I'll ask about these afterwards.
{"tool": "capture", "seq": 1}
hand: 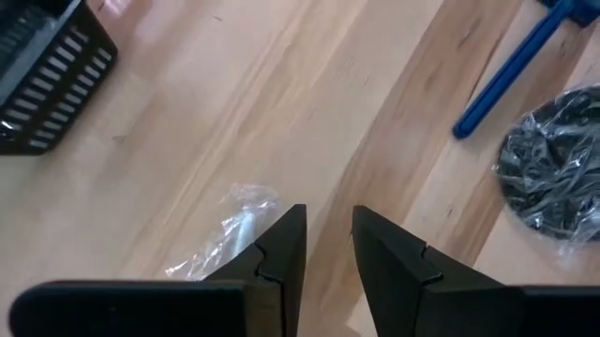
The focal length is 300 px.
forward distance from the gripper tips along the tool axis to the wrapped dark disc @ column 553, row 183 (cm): 4.8
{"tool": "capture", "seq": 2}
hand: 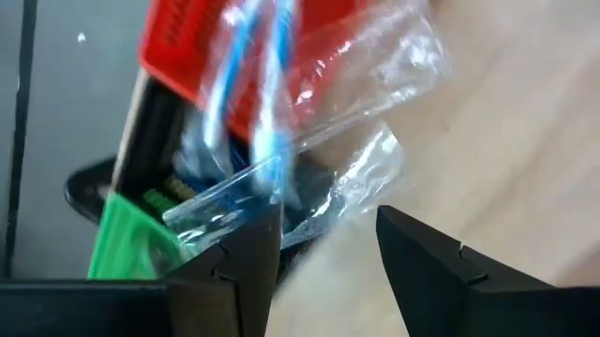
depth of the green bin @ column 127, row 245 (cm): 26.3
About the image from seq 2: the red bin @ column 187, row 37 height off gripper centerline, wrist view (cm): up 7.0
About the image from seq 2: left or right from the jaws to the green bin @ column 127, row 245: left
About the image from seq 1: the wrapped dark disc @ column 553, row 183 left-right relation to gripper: right
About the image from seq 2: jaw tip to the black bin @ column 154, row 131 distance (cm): 18.5
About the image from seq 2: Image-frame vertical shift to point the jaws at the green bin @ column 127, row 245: down
